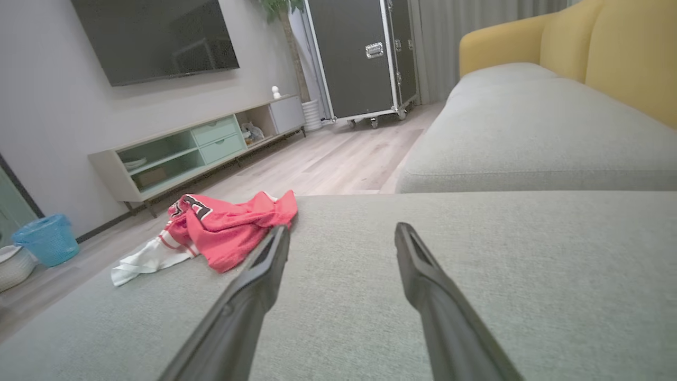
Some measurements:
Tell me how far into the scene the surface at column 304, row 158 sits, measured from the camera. 228 cm
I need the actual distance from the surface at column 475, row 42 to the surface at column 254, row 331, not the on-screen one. 286 cm
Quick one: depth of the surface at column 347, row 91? 261 cm
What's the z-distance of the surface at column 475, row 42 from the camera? 220 cm
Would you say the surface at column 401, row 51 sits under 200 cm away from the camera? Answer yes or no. no
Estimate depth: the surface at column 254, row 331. 7 cm
